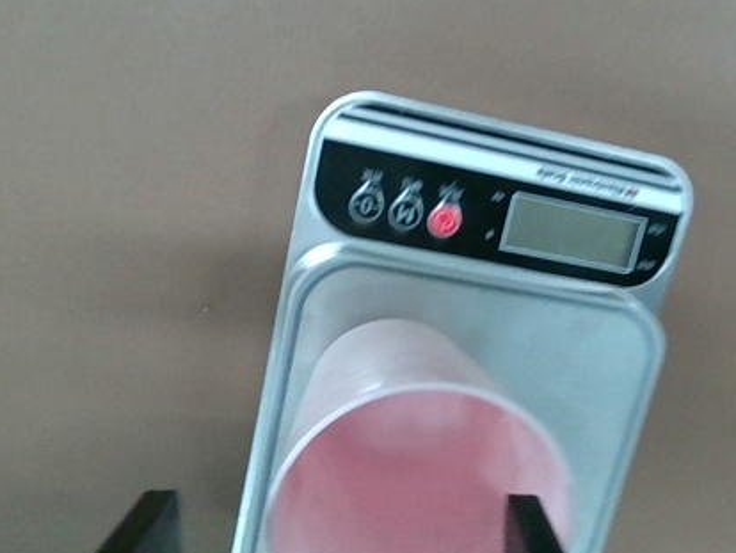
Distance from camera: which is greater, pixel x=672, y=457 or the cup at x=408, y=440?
Pixel x=672, y=457.
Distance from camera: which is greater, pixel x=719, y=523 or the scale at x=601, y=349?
Pixel x=719, y=523.
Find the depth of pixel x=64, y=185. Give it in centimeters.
Approximately 24.9 centimeters.
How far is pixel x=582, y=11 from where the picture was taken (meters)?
Approximately 0.252 meters.
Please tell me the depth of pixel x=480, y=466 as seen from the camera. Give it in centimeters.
Approximately 24.5 centimeters.
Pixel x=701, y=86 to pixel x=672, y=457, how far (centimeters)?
Approximately 16.4 centimeters.
